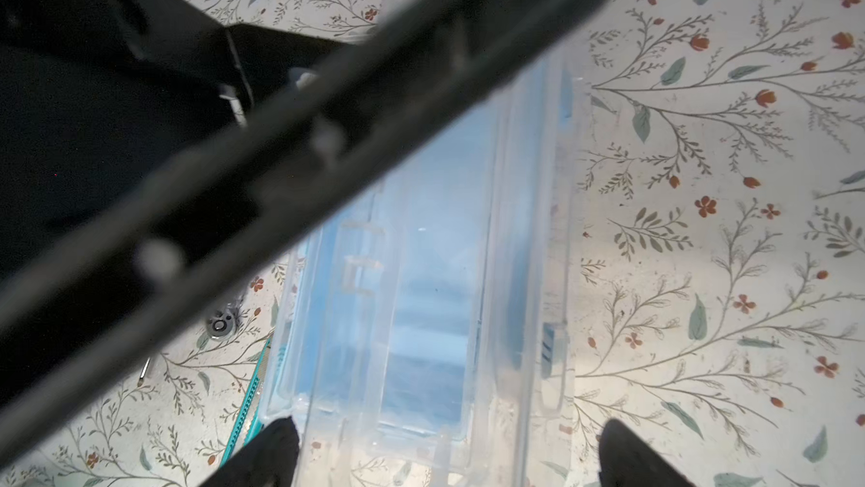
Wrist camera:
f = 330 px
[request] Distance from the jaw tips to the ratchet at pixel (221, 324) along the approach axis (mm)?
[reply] Around 223 mm forward.
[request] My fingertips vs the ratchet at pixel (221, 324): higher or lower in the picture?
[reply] In the picture, the fingertips appear lower than the ratchet at pixel (221, 324).
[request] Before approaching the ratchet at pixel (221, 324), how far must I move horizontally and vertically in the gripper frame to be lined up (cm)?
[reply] It's 24.1 cm left and 13.6 cm down.
